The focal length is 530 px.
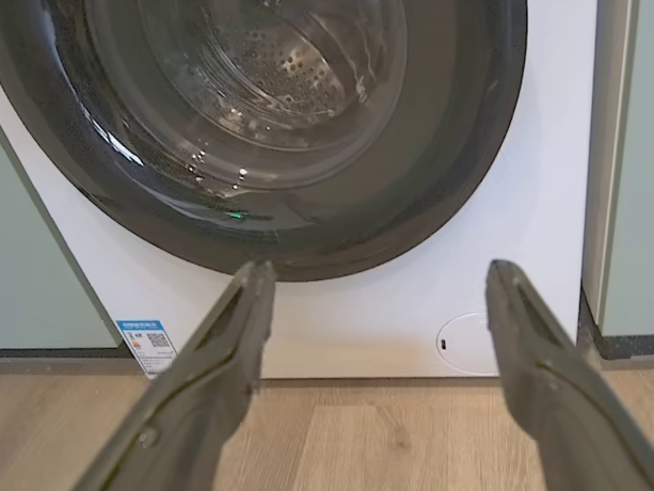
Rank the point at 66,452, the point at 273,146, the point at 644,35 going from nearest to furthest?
the point at 644,35 < the point at 273,146 < the point at 66,452

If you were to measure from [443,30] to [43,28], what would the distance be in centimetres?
37.0

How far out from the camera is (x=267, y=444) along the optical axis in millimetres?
724

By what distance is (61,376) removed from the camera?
0.93m

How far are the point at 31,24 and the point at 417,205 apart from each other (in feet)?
1.31

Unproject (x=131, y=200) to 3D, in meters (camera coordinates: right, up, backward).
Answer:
(-0.210, 0.050, -0.586)

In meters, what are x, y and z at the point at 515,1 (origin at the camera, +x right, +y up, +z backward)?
(0.145, 0.188, -0.380)

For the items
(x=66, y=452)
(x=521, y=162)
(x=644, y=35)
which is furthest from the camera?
(x=66, y=452)

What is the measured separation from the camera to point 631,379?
2.221 ft

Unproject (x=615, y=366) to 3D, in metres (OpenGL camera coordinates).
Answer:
(0.390, -0.165, -0.701)

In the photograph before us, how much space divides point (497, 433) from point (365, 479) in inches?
6.70

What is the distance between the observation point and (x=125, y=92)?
54.2 cm

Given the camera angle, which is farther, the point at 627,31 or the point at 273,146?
the point at 273,146

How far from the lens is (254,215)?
1.890 ft

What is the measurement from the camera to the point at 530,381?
0.276ft

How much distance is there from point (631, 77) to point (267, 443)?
0.61 metres

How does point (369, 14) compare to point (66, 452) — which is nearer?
point (369, 14)

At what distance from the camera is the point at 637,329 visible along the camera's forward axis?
2.039 ft

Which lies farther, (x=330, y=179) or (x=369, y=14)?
(x=330, y=179)

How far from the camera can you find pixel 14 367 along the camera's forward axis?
0.98 meters

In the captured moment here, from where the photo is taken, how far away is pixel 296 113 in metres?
0.53

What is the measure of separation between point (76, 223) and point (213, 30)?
0.31 metres

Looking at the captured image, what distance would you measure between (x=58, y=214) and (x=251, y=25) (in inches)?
13.60
